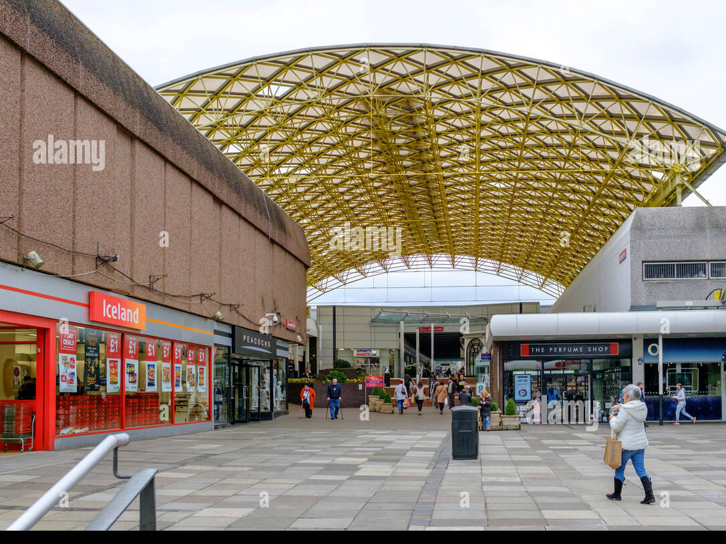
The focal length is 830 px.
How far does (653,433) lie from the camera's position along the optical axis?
2287cm

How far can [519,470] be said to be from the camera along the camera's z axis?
536 inches

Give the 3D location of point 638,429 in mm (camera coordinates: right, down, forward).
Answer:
(3328, 1901, 9993)

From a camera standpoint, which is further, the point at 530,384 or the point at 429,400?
the point at 429,400

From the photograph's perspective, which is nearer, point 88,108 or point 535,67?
point 88,108

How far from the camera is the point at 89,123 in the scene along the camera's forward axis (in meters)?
16.9

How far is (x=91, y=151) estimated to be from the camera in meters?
17.0

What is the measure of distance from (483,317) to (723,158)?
4558cm

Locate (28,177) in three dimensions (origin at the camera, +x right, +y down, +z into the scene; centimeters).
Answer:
(-583, -164, 1447)

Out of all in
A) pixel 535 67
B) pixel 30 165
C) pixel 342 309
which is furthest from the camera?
pixel 342 309

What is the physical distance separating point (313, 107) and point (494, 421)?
21.1 m

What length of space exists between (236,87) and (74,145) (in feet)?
70.2

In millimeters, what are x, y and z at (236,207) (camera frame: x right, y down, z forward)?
(-4121, -2094, 27072)

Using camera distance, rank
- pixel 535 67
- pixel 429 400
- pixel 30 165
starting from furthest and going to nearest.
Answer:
pixel 429 400 > pixel 535 67 > pixel 30 165

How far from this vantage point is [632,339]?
93.4 feet

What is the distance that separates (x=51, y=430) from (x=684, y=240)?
920 inches

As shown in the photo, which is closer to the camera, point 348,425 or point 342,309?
point 348,425

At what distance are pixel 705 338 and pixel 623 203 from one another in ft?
78.7

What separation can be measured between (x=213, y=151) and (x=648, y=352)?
1605cm

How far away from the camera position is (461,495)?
34.1ft

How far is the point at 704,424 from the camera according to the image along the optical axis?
88.8 ft

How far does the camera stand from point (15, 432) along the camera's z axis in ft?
49.2

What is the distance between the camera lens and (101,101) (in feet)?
56.8
